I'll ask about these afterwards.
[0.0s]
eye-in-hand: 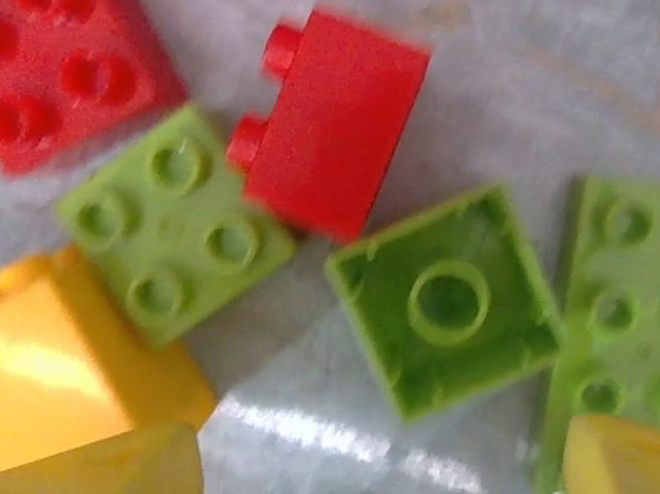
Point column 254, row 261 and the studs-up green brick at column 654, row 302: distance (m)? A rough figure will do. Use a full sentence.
The Euclidean distance from point column 254, row 261 to the studs-up green brick at column 654, row 302 measures 0.07 meters.
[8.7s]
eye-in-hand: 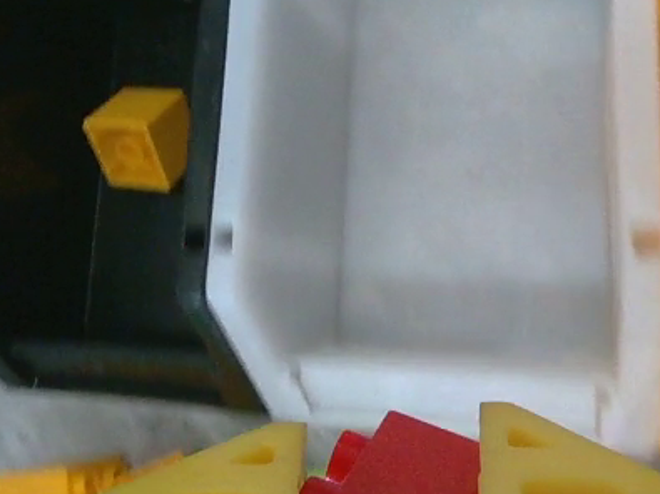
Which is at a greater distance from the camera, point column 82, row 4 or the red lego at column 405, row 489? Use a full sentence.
Of point column 82, row 4 and the red lego at column 405, row 489, the one sitting further away is point column 82, row 4.
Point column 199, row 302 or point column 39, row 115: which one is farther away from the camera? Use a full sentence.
Measured from the camera, the farther of point column 199, row 302 and point column 39, row 115 is point column 39, row 115.
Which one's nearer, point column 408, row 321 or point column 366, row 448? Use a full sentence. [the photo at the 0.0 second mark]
The nearer to the camera, of point column 408, row 321 and point column 366, row 448, is point column 408, row 321.
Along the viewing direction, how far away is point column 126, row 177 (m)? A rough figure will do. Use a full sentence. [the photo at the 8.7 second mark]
Point column 126, row 177 lies at roughly 0.28 meters from the camera.
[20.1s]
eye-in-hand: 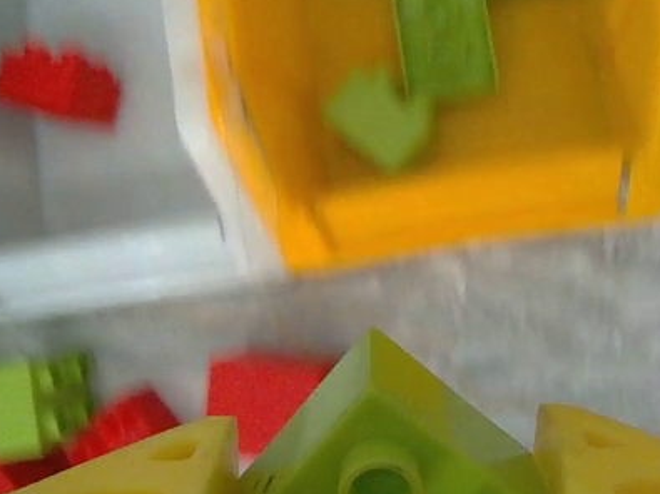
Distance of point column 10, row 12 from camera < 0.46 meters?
Yes
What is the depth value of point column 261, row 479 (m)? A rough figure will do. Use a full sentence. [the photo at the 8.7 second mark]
Point column 261, row 479 sits 0.07 meters from the camera.
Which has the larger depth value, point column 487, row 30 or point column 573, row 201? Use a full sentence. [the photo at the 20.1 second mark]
Measured from the camera, the farther of point column 487, row 30 and point column 573, row 201 is point column 487, row 30.
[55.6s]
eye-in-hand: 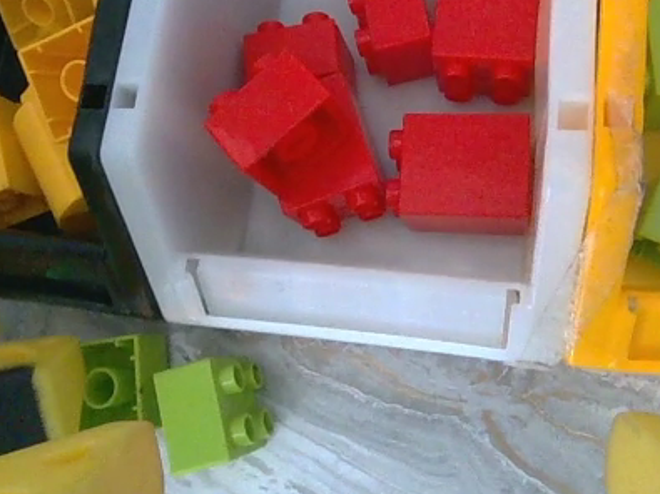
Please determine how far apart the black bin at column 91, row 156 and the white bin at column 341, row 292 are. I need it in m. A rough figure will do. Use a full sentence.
As the crow flies, the black bin at column 91, row 156 to the white bin at column 341, row 292 is 0.08 meters.
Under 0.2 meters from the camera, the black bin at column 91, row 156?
Yes
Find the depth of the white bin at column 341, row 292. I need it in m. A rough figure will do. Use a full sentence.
The distance from the camera to the white bin at column 341, row 292 is 0.18 meters.
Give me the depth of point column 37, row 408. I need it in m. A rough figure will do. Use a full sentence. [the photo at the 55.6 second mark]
Point column 37, row 408 has a depth from the camera of 0.17 meters.
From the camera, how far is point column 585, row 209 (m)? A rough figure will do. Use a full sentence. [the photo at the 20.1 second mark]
Point column 585, row 209 sits 0.19 meters from the camera.
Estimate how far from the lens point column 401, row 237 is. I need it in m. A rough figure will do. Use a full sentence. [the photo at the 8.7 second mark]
Judging by eye, point column 401, row 237 is 0.25 meters from the camera.
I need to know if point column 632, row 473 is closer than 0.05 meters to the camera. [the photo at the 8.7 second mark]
No
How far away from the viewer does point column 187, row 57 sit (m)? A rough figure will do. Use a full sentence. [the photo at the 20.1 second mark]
Seen from the camera, point column 187, row 57 lies at a depth of 0.17 meters.
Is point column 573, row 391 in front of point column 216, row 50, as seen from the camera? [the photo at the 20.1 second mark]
No
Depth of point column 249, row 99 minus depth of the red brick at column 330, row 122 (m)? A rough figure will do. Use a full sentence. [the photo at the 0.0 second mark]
Depth-wise, point column 249, row 99 exceeds the red brick at column 330, row 122 by 0.03 meters.
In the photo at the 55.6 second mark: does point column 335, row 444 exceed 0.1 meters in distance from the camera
Yes
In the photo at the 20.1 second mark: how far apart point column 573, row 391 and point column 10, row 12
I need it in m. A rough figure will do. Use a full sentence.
Point column 573, row 391 and point column 10, row 12 sit about 0.26 meters from each other.
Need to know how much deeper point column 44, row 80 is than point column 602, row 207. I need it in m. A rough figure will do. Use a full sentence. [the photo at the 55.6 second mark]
Behind point column 602, row 207, at a greater camera distance, sits point column 44, row 80, by 0.08 meters.
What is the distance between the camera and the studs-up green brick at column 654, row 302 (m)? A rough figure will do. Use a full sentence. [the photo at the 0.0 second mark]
The camera's distance to the studs-up green brick at column 654, row 302 comes out to 0.12 meters.
